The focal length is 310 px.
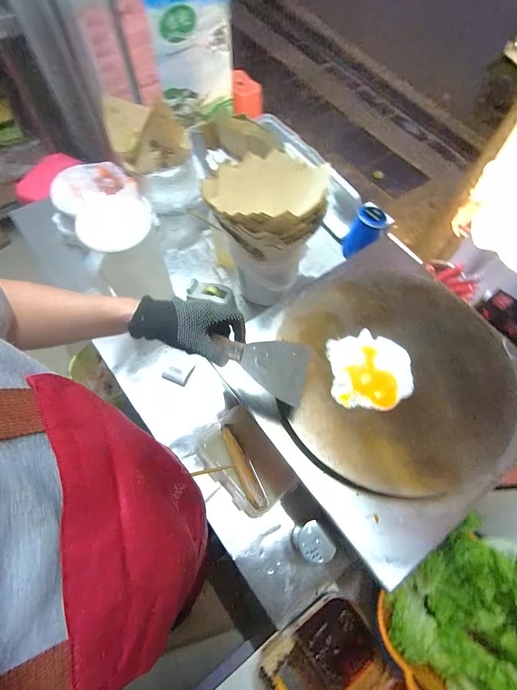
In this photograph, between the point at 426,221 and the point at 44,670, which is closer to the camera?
the point at 44,670

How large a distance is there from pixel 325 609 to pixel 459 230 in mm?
1162

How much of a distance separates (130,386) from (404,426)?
597mm

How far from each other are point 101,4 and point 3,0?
586 millimetres

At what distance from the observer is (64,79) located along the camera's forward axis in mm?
1618

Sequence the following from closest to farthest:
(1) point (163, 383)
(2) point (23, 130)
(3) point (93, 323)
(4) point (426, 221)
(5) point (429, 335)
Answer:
(3) point (93, 323) → (5) point (429, 335) → (1) point (163, 383) → (2) point (23, 130) → (4) point (426, 221)

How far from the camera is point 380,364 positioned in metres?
0.501

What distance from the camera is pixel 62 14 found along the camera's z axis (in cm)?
132.5

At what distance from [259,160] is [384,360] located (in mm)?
457

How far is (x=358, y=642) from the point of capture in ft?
1.538

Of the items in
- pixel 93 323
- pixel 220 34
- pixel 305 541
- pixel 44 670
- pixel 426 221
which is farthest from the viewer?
pixel 426 221

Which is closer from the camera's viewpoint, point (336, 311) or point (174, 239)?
point (336, 311)

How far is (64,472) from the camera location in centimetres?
21.3

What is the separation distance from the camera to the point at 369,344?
522 millimetres

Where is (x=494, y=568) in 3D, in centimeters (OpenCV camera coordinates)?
(35.5, 33.7, 41.5)

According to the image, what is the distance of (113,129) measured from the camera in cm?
87.4

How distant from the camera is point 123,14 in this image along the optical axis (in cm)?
121.1

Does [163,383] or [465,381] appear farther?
[163,383]

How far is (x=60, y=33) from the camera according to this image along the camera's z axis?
4.672ft

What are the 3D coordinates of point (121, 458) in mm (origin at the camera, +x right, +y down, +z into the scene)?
(-115, 99, 256)

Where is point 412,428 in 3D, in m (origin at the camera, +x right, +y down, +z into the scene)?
(0.235, 0.132, 0.454)

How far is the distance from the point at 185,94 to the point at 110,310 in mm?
1551

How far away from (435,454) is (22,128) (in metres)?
2.407
